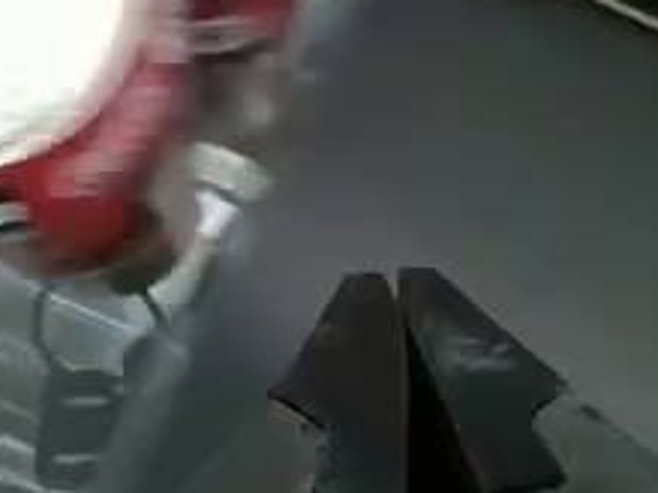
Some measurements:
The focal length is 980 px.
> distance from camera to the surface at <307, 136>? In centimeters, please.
Roughly 27 cm.
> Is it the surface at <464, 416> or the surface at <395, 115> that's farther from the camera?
The surface at <395, 115>.
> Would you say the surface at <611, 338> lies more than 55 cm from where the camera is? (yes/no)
No.
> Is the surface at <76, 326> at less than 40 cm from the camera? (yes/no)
Yes.
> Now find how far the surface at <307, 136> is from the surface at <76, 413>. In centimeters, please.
Roughly 10 cm.
